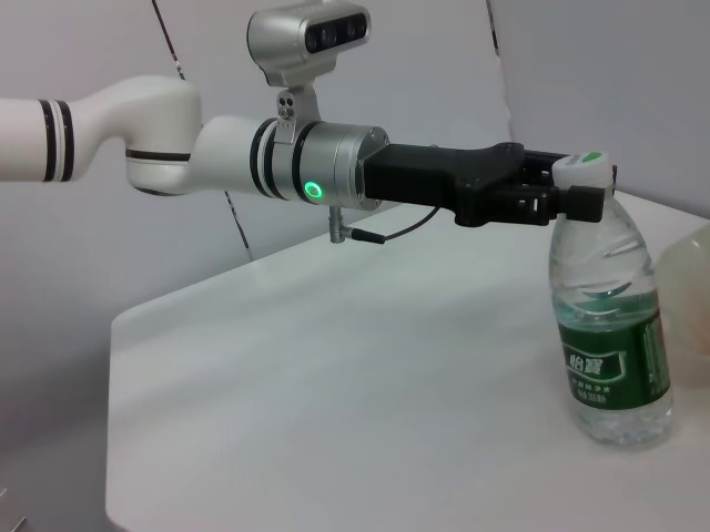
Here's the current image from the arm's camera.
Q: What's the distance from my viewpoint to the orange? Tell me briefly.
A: I can't find the orange in this picture.
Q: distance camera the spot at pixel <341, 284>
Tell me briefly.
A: The distance from the camera to the spot at pixel <341, 284> is 75.9 cm.
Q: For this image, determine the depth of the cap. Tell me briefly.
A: The distance between the lens and the cap is 37.1 cm.
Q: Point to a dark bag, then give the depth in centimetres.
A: I can't spot any dark bag.
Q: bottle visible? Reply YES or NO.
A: YES.
